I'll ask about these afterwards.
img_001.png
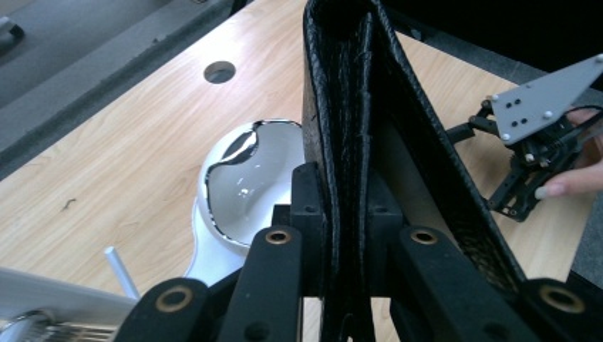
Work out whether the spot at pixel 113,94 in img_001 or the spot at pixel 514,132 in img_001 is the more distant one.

the spot at pixel 113,94 in img_001

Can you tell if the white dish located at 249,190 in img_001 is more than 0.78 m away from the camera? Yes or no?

no

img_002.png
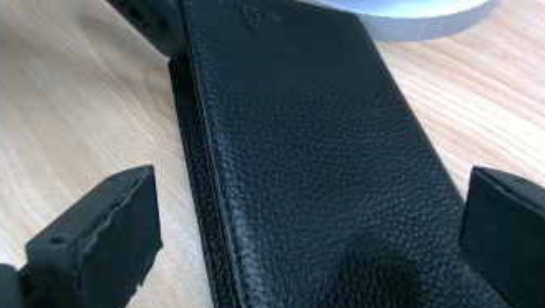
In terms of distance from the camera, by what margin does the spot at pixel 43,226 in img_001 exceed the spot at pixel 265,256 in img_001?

0.295 m

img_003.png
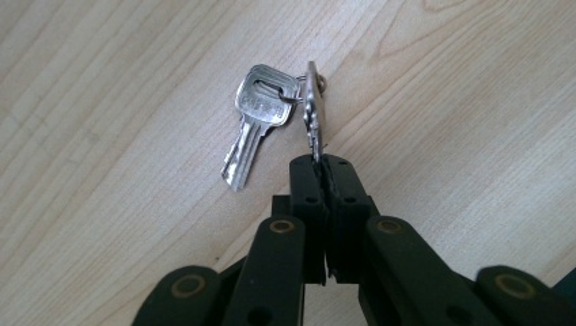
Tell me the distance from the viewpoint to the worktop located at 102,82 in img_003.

0.134 m

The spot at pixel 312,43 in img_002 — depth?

0.150 m

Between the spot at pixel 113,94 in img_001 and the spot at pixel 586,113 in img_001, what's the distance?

1.473 m

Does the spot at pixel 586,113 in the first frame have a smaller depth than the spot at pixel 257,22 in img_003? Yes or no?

no

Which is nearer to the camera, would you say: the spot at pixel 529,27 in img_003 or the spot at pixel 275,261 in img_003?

the spot at pixel 275,261 in img_003

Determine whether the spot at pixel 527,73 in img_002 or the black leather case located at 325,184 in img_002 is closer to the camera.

the black leather case located at 325,184 in img_002

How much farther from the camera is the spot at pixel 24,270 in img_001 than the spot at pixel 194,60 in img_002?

0.222 m

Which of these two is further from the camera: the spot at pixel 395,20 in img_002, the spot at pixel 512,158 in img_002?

the spot at pixel 395,20 in img_002

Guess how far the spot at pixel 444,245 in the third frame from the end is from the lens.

0.067 m

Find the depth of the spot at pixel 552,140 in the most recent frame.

0.126 m

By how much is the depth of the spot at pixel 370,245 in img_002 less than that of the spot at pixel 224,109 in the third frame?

0.041 m

